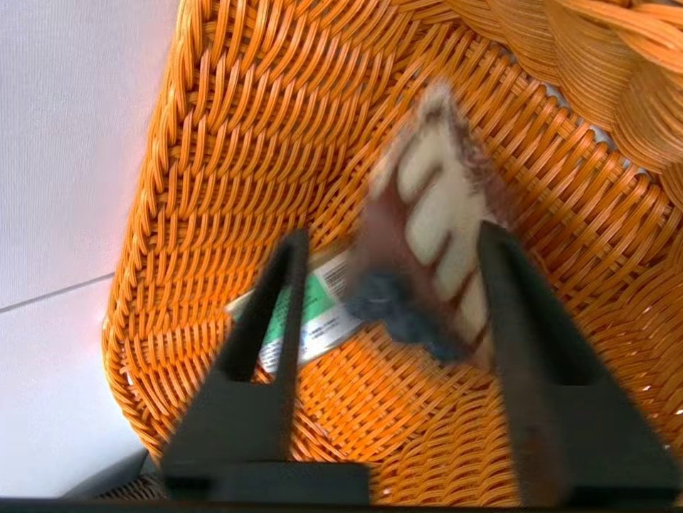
Seen from the camera, which is farther off, the surface at (639, 26) or the surface at (403, 404)?

the surface at (403, 404)

Which one's nearer, the surface at (102, 87) or the surface at (42, 481)?

the surface at (102, 87)

Assess if the surface at (248, 263) is at a larger distance from the camera than the surface at (78, 80). Write 1 for yes and 0 for no.

1

From where this photo was taken, how far away is the surface at (92, 365)? (in mm)

283 millimetres

